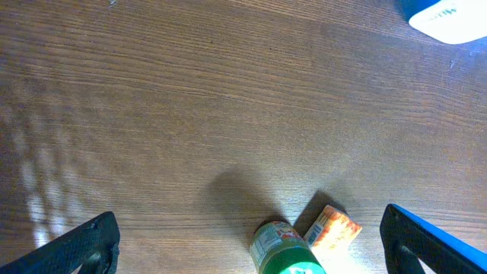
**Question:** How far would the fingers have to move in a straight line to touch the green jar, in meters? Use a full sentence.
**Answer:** The gap from the gripper tips to the green jar is around 0.192 m.

